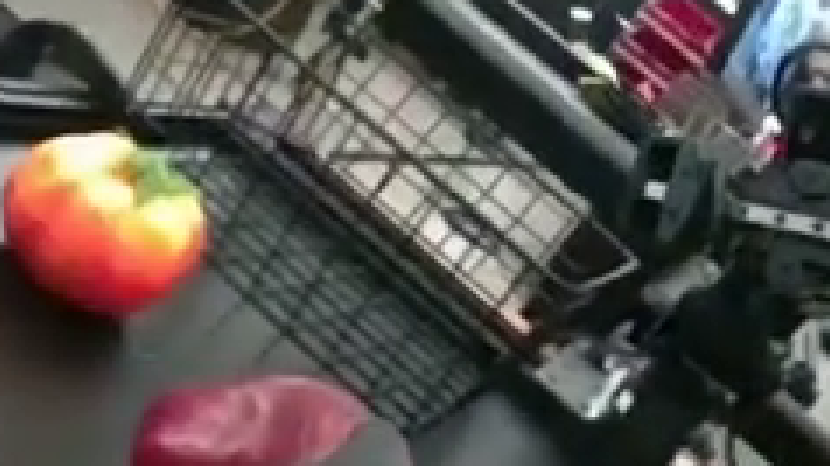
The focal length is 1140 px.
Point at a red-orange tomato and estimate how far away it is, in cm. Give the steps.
Position in the image: (99, 204)
Edge pixels: (31, 150), (170, 289)
Span in the image = √((170 - 31)² + (289 - 150)²) = 197 px
Physical span ≈ 7.9 cm
Depth = focal length · physical span / span in the image = 1140 · 7.9 / 197 = 45.7 cm
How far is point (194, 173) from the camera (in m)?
0.70
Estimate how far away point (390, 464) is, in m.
0.10
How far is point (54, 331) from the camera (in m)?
0.45
